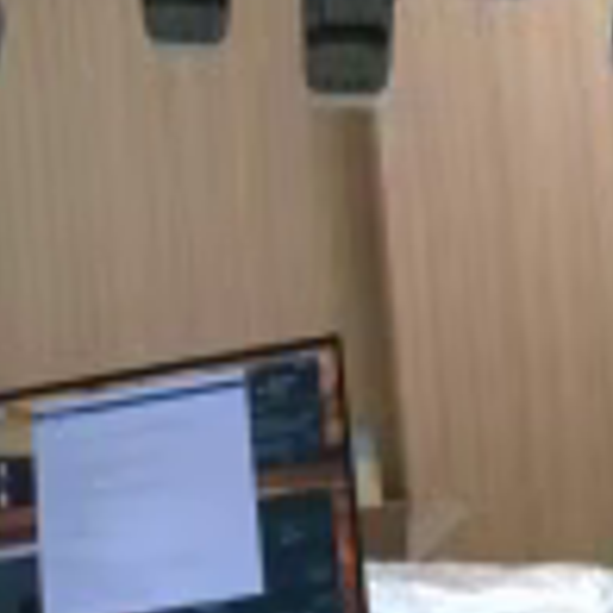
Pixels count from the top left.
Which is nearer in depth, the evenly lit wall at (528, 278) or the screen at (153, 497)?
The screen
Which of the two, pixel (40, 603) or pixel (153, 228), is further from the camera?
Pixel (153, 228)
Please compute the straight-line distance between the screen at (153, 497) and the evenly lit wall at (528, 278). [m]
1.74 m
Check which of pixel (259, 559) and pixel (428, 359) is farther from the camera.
Pixel (428, 359)
